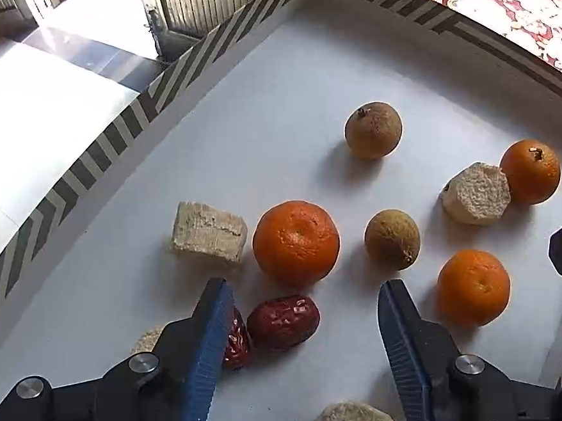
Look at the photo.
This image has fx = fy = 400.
With y growing downward, would a filter keeping objects whose y is greater than the y of the red date keep the biggest orange @ x=296, y=242?
A: yes B: no
B
Working up from the photo's lower edge, would the red date be met later than the biggest orange @ x=296, y=242?
A: yes B: no
B
